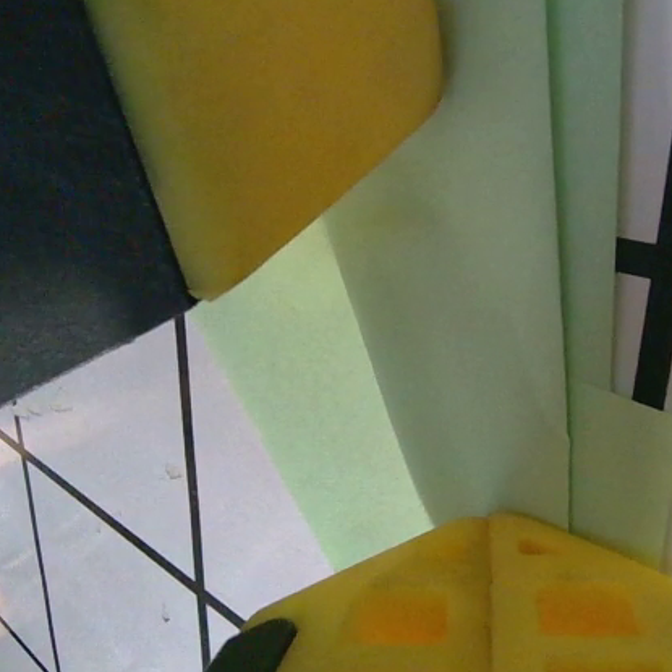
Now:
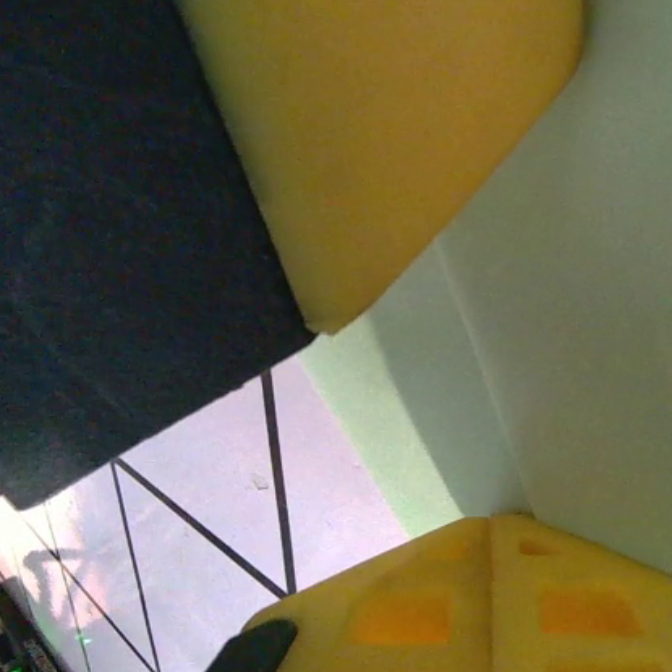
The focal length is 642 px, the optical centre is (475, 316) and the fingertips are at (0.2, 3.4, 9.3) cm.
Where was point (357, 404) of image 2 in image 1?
[260, 390]
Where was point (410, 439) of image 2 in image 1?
[306, 423]
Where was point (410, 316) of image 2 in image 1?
[302, 306]
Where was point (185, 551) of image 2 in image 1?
[95, 549]
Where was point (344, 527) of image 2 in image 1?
[249, 513]
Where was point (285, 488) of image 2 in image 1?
[197, 475]
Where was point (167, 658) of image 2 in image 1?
[71, 666]
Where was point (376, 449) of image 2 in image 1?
[276, 433]
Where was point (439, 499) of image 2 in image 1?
[330, 478]
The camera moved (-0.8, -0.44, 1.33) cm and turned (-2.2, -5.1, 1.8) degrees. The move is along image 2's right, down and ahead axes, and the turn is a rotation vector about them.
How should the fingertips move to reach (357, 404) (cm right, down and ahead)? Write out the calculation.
In image 1: (260, 390)
Lens distortion: small
With the camera's turn undone = (260, 390) rotated by (2.2, 5.1, -1.8) degrees = (325, 369)
Disparity in y = 369 - 404 = -35 px
Pixels from centre = 369 - 316 = 53 px
Depth = (focal length · move down - pixels from centre · move ahead) / disparity = (642 · (-0.44) - 53 · 1.33) / (-35) = (-282.48 - 70.49) / (-35) = -352.97 / (-35) = 10.1 cm
Right of the camera = (x - centre x) · depth / focal length = (357 - 475) · 10.1 / 642 = -1.9 cm
Down from the camera = (y - centre y) · depth / focal length = (404 - 316) · 10.1 / 642 = 1.4 cm
From the fingertips = (right, down, depth) - fingertips = (-1.9, 1.4, 10.1) - (0.2, 3.4, 9.3) = (-2.1, -2.0, 0.8) cm
Between the fingers? no
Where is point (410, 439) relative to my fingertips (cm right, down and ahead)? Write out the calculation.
In image 1: (306, 423)
Lens distortion: small
With the camera's turn undone = (306, 423) rotated by (2.2, 5.1, -1.8) degrees = (370, 400)
Disparity in x = 370 - 410 = -40 px
Pixels from centre = 370 - 475 = -105 px
Depth = (focal length · move right - pixels from centre · move ahead) / disparity = (642 · (-0.8) - (-105) · 1.33) / (-40) = (-513.6 - (-139.65)) / (-40) = -373.95 / (-40) = 9.3 cm
Right of the camera = (x - centre x) · depth / focal length = (410 - 475) · 9.3 / 642 = -0.9 cm
Down from the camera = (y - centre y) · depth / focal length = (439 - 316) · 9.3 / 642 = 1.8 cm
From the fingertips = (right, down, depth) - fingertips = (-0.9, 1.8, 9.3) - (0.2, 3.4, 9.3) = (-1.1, -1.6, 0.0) cm
Between the fingers? maybe
